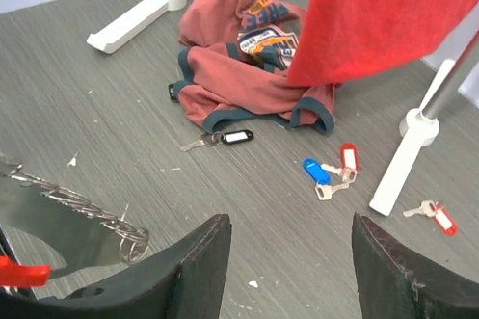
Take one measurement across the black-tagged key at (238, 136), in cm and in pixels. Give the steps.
True span ≈ 4.7 cm
Edges: (220, 140), (253, 134)
Apparent span = √((253 - 220)² + (140 - 134)²) = 34 px
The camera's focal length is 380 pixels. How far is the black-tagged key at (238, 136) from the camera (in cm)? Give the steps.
Distance = focal length · true span / apparent span = 380 · 4.7 / 34 = 52.5 cm
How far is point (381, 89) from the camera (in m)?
0.651
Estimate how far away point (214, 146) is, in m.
0.530
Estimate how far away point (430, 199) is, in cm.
54.6
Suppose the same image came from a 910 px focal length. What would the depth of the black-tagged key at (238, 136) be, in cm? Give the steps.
Distance = focal length · true span / apparent span = 910 · 4.7 / 34 = 125.8 cm
